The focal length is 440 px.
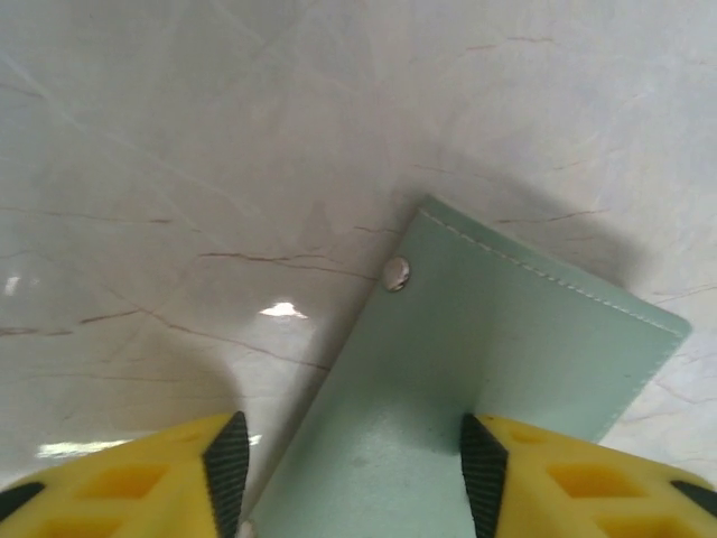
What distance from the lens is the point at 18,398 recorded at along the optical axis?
7.8 cm

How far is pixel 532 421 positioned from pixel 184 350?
7.6cm

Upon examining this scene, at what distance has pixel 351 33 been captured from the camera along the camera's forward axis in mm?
68

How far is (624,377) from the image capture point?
0.333 ft

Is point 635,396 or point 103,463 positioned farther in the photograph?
point 635,396

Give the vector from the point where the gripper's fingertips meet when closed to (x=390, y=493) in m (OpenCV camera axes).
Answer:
(0.008, 0.015, 0.005)

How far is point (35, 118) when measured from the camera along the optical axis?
60 millimetres

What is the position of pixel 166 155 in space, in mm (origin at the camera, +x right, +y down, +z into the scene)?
(-29, -18, 68)

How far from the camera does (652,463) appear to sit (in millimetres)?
67

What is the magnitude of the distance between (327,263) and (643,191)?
0.252ft

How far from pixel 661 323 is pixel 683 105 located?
0.05 metres

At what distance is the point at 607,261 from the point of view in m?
0.11

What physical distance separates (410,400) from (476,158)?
0.162 feet

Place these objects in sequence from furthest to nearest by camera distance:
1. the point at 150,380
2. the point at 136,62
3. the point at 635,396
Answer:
the point at 635,396 → the point at 150,380 → the point at 136,62

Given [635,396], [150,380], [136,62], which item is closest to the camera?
[136,62]

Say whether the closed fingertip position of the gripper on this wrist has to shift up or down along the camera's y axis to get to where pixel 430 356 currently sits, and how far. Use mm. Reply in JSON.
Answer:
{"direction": "up", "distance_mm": 18}

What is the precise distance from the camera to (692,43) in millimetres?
88

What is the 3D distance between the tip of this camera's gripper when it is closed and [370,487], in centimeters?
1.3

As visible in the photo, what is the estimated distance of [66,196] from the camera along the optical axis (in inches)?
2.60

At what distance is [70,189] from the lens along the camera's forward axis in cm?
6.6

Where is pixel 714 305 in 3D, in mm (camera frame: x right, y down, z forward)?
(110, 11, 133)

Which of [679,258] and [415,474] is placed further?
[679,258]

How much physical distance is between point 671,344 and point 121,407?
122 mm

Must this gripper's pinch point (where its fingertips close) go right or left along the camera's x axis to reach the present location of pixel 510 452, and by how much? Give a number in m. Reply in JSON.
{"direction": "right", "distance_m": 0.025}

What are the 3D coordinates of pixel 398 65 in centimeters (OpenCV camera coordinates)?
(0.8, -3.4, 7.2)

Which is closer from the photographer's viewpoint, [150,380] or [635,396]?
[150,380]
